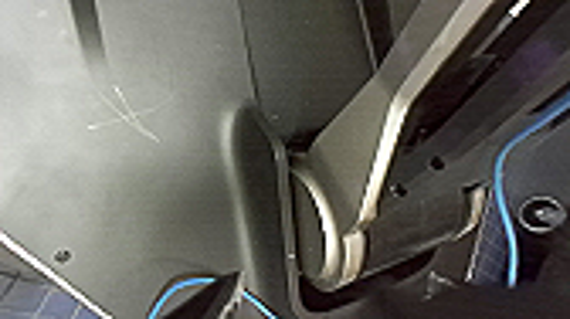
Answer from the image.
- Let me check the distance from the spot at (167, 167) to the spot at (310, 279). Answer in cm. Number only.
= 16.3
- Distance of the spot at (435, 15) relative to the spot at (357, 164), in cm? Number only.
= 9.9
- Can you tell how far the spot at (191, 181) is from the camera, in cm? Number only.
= 27.7
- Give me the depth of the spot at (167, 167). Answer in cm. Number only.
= 26.9
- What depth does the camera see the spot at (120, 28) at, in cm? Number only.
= 25.6
